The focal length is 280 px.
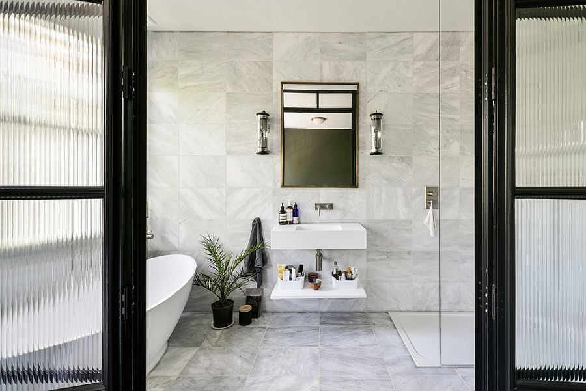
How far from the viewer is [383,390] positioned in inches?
60.7

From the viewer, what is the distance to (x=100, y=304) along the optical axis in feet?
2.49

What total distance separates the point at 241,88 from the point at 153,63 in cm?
79

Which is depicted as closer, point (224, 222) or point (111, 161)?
point (111, 161)

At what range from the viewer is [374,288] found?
244cm

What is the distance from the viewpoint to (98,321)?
0.76 m

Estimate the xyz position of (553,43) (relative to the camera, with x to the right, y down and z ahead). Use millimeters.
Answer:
(711, -417, 767)

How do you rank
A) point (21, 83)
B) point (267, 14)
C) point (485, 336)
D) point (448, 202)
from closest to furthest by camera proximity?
point (21, 83) < point (485, 336) < point (448, 202) < point (267, 14)

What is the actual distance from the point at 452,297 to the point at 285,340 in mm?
1166

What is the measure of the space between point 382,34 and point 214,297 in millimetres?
2712

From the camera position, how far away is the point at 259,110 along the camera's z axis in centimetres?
243

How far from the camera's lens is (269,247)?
2451 millimetres

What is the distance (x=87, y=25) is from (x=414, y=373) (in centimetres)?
219

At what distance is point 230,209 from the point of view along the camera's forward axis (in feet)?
8.04

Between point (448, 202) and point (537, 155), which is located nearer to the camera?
point (537, 155)

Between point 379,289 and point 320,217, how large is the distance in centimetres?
81

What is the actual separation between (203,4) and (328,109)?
1.23 meters

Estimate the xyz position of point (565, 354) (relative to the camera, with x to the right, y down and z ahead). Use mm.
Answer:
(757, 443, 779)

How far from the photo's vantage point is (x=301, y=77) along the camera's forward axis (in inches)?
95.3

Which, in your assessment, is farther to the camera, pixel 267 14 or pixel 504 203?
pixel 267 14

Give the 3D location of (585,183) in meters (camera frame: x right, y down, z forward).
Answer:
(0.79, -0.03, 0.75)

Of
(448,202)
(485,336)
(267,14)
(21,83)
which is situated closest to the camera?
(21,83)

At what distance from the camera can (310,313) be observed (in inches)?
96.1
